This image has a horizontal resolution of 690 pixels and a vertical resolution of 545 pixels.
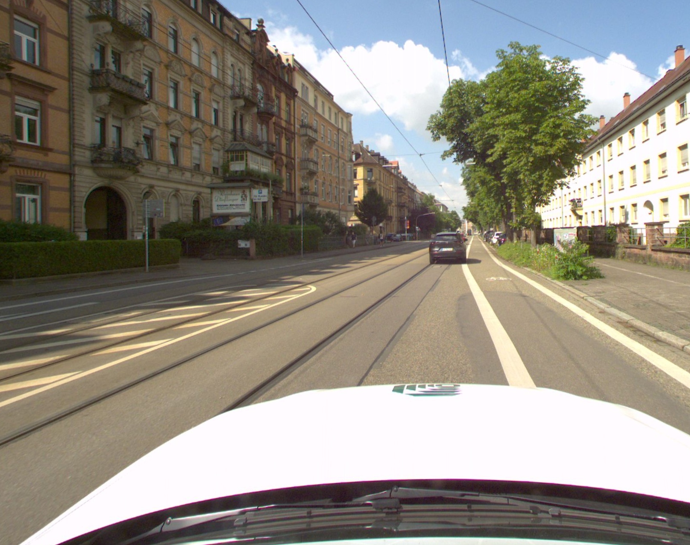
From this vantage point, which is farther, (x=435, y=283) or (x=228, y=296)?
(x=435, y=283)

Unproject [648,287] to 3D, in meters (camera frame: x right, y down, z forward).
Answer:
(7.47, 0.41, 9.14)

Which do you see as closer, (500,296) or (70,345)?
(70,345)

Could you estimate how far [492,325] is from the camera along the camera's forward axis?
6.39 meters

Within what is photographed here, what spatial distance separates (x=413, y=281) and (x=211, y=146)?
968 inches

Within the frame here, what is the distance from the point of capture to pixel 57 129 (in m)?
21.8

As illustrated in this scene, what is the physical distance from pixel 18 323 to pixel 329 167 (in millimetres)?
49378

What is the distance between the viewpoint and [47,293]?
13.3m

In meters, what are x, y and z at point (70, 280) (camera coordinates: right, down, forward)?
(-9.04, 0.14, 16.22)

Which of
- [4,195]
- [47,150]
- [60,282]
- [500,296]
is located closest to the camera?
[500,296]

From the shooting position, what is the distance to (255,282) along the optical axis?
14330 millimetres

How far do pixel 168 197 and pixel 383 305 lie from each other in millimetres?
23564

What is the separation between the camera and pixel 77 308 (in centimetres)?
1042

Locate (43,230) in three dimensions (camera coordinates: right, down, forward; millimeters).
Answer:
(-11990, -1854, 19493)

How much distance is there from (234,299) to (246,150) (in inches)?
972

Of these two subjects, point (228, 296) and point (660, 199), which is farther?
point (660, 199)

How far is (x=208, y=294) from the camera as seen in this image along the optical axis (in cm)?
1212

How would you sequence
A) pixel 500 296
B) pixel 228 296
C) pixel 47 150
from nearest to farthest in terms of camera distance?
pixel 500 296
pixel 228 296
pixel 47 150

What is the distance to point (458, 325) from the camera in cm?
674

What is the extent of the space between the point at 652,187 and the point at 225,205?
29.2 meters

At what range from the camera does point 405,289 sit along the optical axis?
1128cm

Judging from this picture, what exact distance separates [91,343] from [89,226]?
23093 mm

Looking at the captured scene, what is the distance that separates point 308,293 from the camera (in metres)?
11.3
